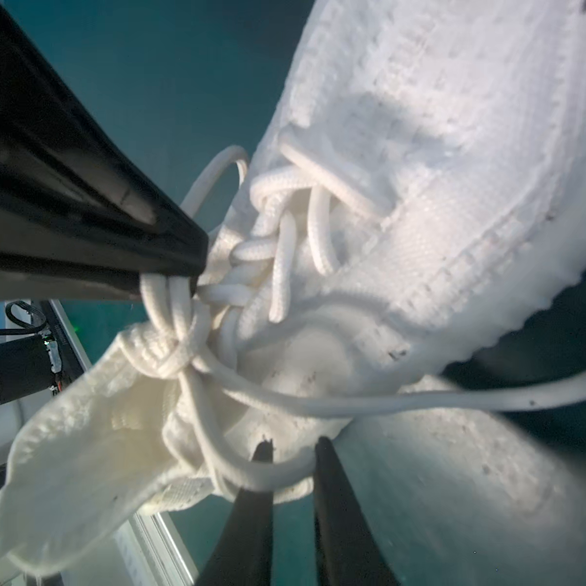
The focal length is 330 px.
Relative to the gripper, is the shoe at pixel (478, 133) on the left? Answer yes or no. no
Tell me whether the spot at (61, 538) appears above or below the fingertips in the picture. below
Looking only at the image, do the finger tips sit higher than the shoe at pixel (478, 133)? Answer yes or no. no
